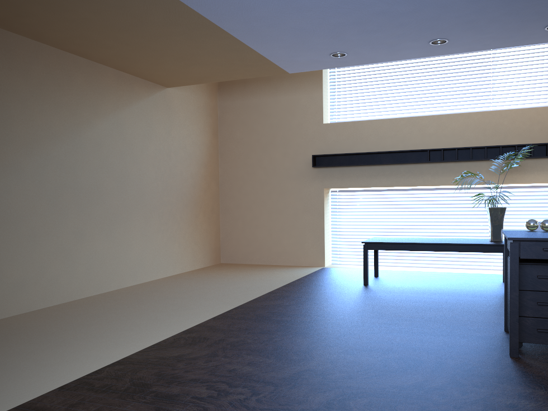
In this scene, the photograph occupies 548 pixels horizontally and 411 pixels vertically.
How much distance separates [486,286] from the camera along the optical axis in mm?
6621

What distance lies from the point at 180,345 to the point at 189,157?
4.98 metres

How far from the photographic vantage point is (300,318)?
4955mm

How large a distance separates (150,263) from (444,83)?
5627 mm

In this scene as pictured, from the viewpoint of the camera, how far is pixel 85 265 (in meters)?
6.28

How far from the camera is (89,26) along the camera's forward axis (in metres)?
5.19

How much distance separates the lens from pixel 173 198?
811 centimetres

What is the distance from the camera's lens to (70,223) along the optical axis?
6.06 meters

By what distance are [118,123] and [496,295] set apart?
5420 millimetres

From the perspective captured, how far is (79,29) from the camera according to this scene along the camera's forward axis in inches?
208

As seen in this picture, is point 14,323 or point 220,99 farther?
point 220,99

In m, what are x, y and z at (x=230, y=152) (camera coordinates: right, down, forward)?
(-0.83, -1.00, 9.47)

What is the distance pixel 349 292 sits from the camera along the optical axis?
6.30 metres

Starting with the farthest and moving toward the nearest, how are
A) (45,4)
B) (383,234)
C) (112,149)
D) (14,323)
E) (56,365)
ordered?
(383,234) > (112,149) > (14,323) > (45,4) > (56,365)

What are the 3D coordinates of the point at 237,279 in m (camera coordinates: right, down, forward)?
(-0.55, 1.13, 7.48)

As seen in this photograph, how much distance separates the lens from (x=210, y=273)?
8.24 metres

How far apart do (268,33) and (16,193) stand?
3239 mm

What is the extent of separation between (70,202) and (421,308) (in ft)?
14.1

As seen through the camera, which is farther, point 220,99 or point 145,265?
point 220,99

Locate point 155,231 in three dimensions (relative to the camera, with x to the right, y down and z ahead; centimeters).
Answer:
(-183, 40, 764)

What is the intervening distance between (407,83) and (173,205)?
14.7 ft

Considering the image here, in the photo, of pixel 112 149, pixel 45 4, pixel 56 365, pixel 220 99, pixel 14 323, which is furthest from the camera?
pixel 220 99

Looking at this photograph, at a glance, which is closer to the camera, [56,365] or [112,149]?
[56,365]
